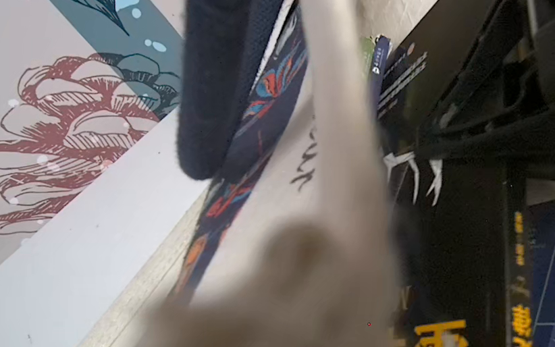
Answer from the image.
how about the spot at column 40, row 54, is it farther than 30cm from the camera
yes

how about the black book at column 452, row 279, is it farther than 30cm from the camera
no

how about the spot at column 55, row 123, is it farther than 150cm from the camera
no

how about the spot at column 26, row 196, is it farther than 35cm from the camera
yes

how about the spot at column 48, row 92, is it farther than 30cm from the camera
yes

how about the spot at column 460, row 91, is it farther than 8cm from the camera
yes

